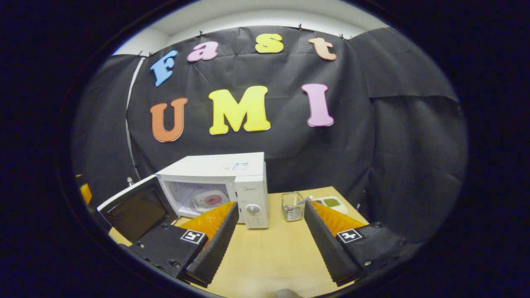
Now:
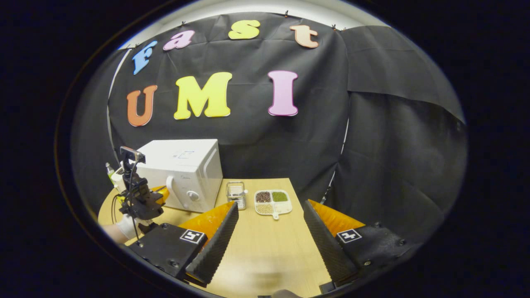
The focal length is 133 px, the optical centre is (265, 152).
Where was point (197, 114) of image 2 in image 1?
[235, 128]
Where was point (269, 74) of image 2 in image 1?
[302, 87]
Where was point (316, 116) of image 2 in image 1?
[348, 125]
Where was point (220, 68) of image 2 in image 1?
[255, 81]
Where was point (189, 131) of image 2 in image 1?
[227, 146]
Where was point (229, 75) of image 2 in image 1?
[265, 89]
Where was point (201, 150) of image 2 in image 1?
[256, 162]
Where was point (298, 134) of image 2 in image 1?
[335, 143]
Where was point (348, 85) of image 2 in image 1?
[368, 92]
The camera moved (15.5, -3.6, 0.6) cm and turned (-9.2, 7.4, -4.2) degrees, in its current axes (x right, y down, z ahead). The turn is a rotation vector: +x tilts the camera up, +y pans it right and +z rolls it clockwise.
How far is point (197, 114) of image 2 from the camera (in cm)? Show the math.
In image 1: (235, 128)
Lens distortion: too large to triangulate
Estimated depth ≈ 67.9 cm
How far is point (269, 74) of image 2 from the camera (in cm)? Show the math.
In image 1: (302, 87)
Lens distortion: too large to triangulate
Estimated depth ≈ 64.2 cm
